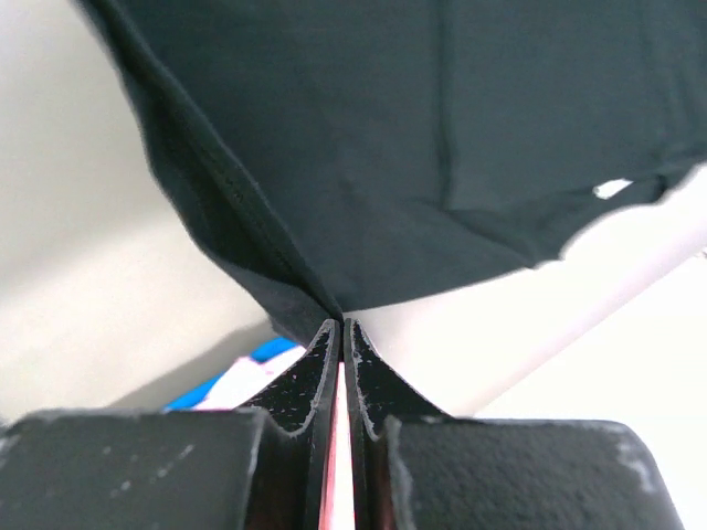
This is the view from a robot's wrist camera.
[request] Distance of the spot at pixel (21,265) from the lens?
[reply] 8.9 inches
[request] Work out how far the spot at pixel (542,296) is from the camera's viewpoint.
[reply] 16.2 inches
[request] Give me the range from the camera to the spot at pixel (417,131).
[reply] 11.4 inches
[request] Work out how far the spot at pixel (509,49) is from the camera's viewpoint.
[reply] 11.5 inches
